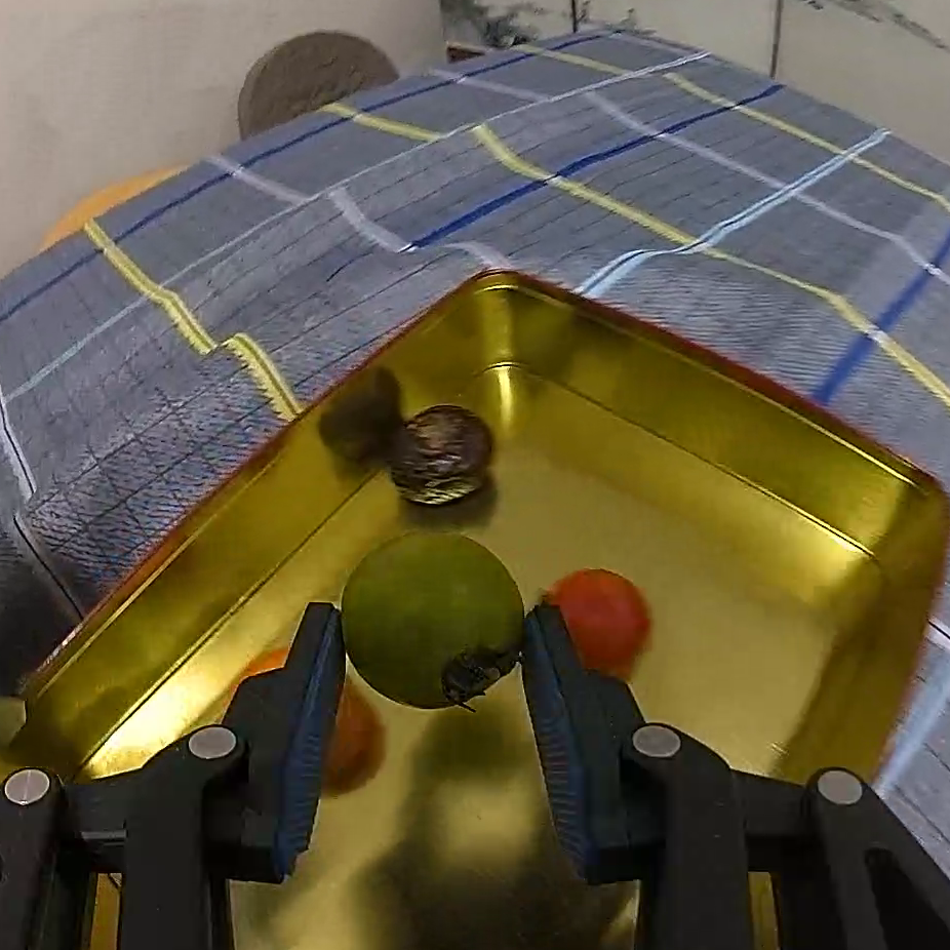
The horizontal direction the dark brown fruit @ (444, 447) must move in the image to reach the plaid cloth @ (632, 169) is right.
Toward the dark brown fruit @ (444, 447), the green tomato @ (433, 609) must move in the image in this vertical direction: up.
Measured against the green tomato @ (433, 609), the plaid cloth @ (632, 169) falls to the right in the image.
